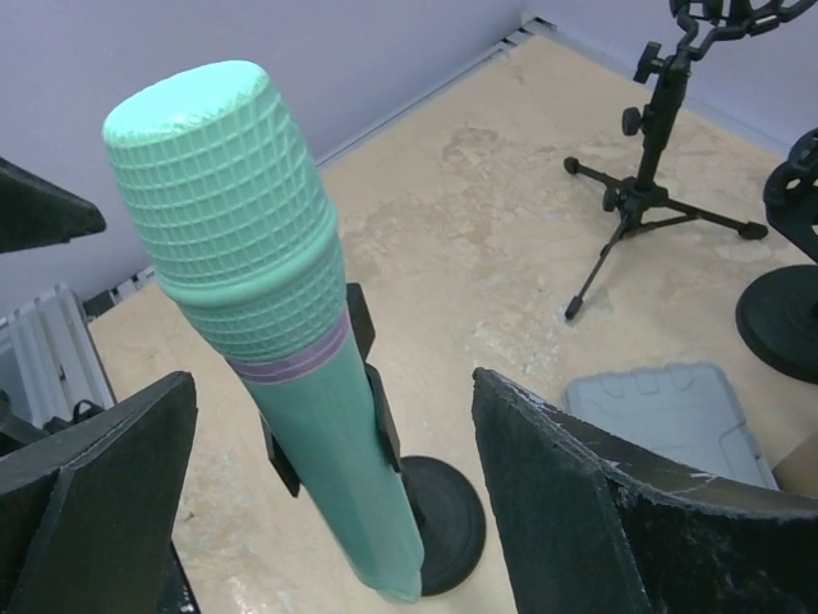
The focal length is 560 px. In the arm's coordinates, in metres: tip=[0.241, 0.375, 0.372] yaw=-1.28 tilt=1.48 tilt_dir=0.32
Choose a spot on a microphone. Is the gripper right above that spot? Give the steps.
Microphone: at (231, 210)
Where the gripper would land: (344, 444)
Offset right in the image: about -0.004 m
Offset up in the image: about 0.013 m
Image right, in the arm's axes = (cos(yaw), sin(yaw)) = (cos(-1.28), sin(-1.28)) = (0.287, -0.958)
Image up, in the arm's axes = (-sin(yaw), cos(yaw)) = (0.958, 0.287)
Move = offset right * image right + offset up * image up = -0.004 * (0.287, -0.958) + 0.013 * (0.958, 0.287) = (0.011, 0.008) m
New position = tip + move = (0.241, 0.375) + (0.011, 0.008) = (0.252, 0.383) m
Length of the move = sqrt(0.011^2 + 0.008^2) = 0.014 m
Lined up (within 0.02 m)? 0.014 < 0.02, so yes
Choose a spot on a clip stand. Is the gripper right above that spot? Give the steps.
Clip stand: at (446, 505)
Where the gripper would land: (344, 444)
Offset right in the image: about 0.014 m
Offset up in the image: about 0.084 m, ignoring height (the point only appears below the landing spot because of the viewpoint)
Image right, in the arm's axes = (cos(yaw), sin(yaw)) = (cos(-1.28), sin(-1.28)) = (0.287, -0.958)
Image up, in the arm's axes = (-sin(yaw), cos(yaw)) = (0.958, 0.287)
Move = offset right * image right + offset up * image up = 0.014 * (0.287, -0.958) + 0.084 * (0.958, 0.287) = (0.084, 0.011) m
New position = tip + move = (0.241, 0.375) + (0.084, 0.011) = (0.325, 0.386) m
Length of the move = sqrt(0.084^2 + 0.011^2) = 0.085 m
Lined up (within 0.02 m)? 0.085 >= 0.02, so no
